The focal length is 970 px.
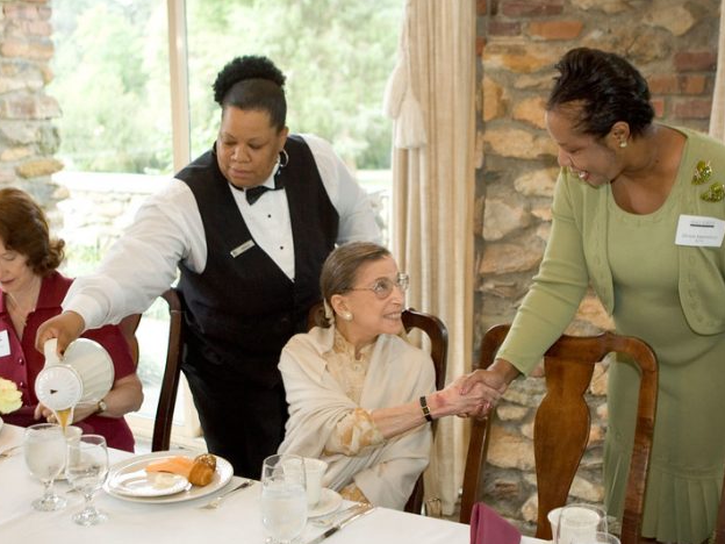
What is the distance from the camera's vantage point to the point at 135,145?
4.44 metres

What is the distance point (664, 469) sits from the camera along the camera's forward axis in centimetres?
218

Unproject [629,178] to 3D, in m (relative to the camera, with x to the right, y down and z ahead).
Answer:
(0.57, -0.20, 2.08)

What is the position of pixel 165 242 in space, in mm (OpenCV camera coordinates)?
(-478, -72, 2374)

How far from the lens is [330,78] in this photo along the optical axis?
3880mm

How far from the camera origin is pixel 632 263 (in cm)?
207

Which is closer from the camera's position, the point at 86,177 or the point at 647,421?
the point at 647,421

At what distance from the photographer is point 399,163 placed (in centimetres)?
337

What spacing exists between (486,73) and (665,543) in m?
1.67

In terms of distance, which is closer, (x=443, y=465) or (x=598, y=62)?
(x=598, y=62)

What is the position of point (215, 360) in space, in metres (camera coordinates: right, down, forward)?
(-0.39, 0.24, 2.58)

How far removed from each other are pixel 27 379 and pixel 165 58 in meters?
2.06

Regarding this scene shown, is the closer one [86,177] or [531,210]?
[531,210]

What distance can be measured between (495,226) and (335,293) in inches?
45.8

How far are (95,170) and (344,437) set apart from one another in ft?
9.56

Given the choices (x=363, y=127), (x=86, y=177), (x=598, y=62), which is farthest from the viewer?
(x=86, y=177)

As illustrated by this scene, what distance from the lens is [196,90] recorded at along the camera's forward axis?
4.18 meters

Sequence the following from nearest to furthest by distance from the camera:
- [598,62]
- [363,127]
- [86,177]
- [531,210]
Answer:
1. [598,62]
2. [531,210]
3. [363,127]
4. [86,177]

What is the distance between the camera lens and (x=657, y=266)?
2.05 m

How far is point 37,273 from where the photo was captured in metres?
2.63

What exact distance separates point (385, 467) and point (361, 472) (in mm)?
55

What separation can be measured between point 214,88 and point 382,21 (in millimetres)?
1460

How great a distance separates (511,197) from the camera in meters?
3.27
